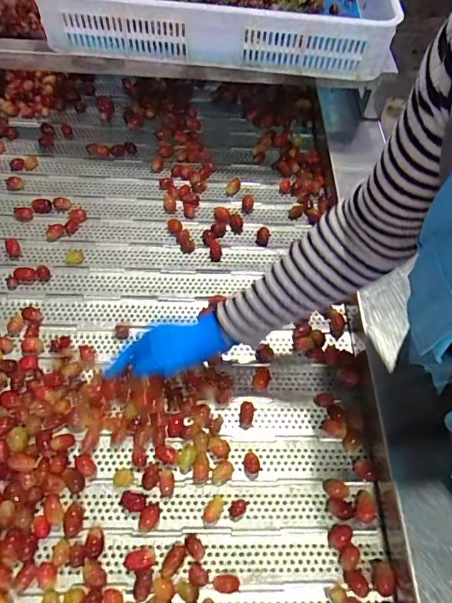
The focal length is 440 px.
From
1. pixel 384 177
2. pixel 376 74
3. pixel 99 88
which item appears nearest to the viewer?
pixel 384 177

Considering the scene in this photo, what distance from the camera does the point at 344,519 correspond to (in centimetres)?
56.1

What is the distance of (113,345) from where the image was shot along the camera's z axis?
65.8cm

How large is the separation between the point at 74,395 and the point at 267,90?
78.0 cm

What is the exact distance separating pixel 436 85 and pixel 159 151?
0.667 meters

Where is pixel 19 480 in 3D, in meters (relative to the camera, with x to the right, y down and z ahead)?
(-0.244, 0.209, 0.559)

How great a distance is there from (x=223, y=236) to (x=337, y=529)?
1.499 feet

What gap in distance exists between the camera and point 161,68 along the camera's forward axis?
762 millimetres

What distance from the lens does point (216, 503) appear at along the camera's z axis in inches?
21.97

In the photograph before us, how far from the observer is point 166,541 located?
54.4 cm

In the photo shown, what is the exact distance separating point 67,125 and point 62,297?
1.374 ft

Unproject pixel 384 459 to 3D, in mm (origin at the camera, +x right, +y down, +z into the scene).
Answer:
(203, 199, 590)

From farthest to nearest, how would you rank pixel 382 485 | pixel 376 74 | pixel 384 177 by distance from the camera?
pixel 376 74 → pixel 382 485 → pixel 384 177

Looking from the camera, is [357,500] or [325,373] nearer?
[357,500]

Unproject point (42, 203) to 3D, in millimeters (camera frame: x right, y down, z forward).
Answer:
(-320, -172, 768)

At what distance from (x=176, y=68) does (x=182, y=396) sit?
56.5 cm

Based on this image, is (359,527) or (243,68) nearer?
(359,527)

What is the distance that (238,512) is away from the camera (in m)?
0.560

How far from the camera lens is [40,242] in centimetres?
74.5

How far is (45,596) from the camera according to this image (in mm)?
507

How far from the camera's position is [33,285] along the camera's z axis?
70.3 cm

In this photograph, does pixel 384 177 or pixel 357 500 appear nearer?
pixel 384 177

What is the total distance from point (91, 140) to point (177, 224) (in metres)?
0.286
